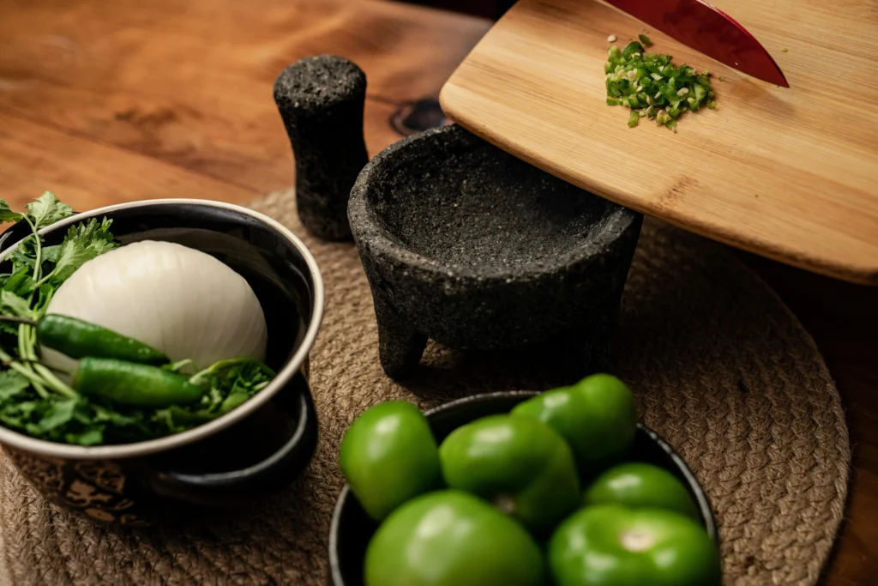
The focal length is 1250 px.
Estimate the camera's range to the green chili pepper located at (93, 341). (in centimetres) roughly 53.5 centimeters
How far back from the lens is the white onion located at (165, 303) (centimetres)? roughly 55.8 centimeters
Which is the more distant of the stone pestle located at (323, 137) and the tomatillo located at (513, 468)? the stone pestle
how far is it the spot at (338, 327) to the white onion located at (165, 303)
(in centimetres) roughly 17.8 centimeters
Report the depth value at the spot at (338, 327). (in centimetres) roughly 72.4 centimeters
